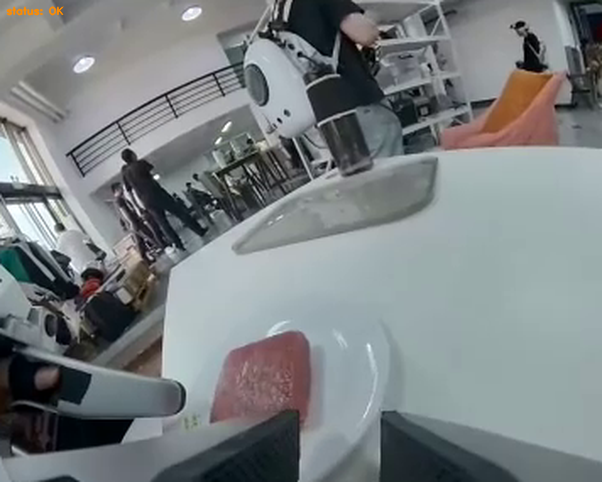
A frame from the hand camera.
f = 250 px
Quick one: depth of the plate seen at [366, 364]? 14 cm.
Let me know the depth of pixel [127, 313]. 223 cm.
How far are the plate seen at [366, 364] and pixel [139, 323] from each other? 252 cm.
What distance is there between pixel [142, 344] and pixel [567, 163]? 260 cm.
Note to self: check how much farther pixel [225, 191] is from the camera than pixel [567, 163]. 320 cm.
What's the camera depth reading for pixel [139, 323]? 207 cm.
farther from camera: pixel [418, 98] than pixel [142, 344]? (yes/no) Yes.
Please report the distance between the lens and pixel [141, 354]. 185 cm.
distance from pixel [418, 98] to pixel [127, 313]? 362 cm.
